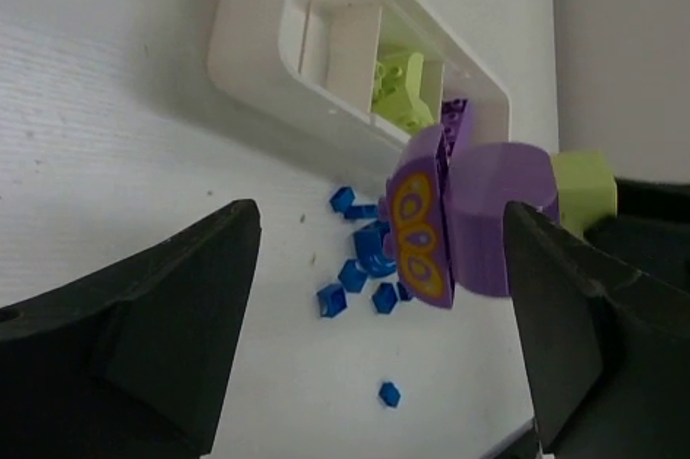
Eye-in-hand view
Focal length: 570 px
After spinning the image half a turn, is the lime-green lego near (585, 177) on the right-hand side? No
To hold on to the purple block near (490, 174) for as long as possible while panning, which way should the camera go, right or left? Right
